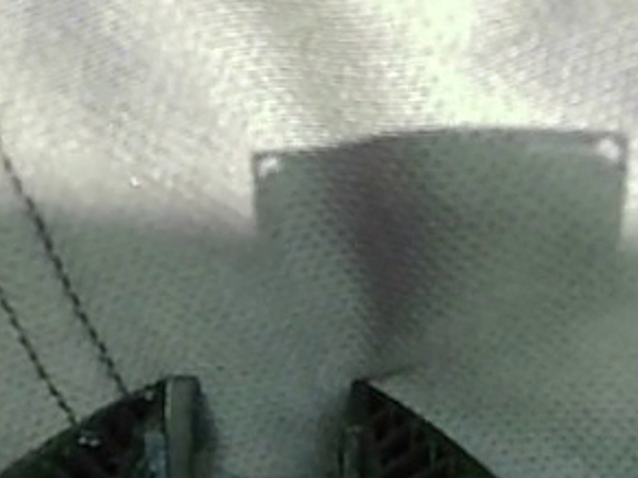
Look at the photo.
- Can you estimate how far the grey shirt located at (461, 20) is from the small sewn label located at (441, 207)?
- 2.4cm
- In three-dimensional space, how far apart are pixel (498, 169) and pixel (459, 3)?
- 2.2cm
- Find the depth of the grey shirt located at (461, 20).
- 13.0cm
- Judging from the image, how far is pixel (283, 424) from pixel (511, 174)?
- 4.5cm
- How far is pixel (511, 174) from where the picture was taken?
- 13.2cm
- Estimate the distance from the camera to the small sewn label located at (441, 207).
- 13.2cm
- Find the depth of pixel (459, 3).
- 13.0cm
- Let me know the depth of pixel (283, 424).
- 13.5cm
